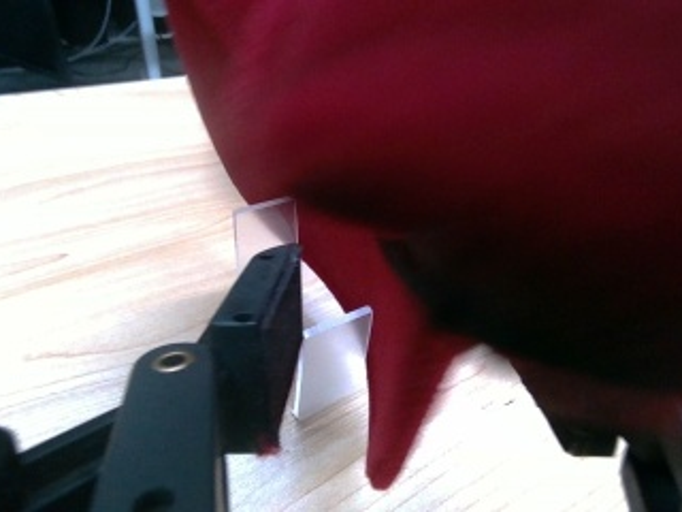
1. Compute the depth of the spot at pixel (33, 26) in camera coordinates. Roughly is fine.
I'd estimate 1.23 meters.
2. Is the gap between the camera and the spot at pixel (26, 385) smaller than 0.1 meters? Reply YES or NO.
NO
